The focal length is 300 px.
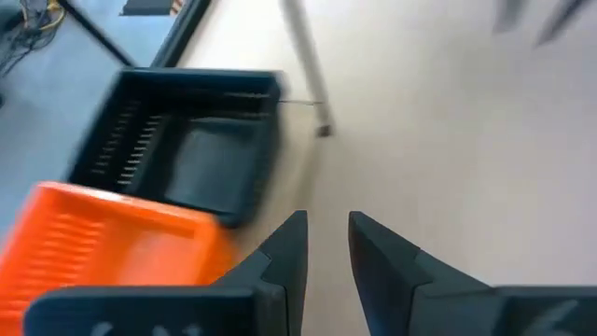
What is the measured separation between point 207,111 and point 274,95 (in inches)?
4.18

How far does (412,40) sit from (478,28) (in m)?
0.07

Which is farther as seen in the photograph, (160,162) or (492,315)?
(160,162)

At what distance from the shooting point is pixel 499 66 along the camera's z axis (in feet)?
0.95

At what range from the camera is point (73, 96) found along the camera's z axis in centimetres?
183.1

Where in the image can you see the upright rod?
(311, 74)

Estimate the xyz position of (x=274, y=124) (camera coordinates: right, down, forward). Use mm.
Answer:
(-25, -44, 285)

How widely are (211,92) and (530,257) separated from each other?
31.6 cm

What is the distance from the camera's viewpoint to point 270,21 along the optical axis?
0.40 metres

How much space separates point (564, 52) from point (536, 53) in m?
0.02

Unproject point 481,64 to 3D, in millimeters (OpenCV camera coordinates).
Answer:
(177, -104, 294)

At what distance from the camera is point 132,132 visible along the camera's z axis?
330 millimetres

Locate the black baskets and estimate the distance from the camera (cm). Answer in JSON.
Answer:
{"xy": [187, 154], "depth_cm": 33.9}

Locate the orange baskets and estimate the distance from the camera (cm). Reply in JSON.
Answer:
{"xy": [112, 247], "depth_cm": 29.6}

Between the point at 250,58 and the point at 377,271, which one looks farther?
the point at 250,58

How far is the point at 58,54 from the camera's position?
205.0cm

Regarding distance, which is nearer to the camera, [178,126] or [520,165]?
[520,165]

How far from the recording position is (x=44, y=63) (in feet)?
6.72

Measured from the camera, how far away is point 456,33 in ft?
1.03

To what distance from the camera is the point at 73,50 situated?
6.622 feet
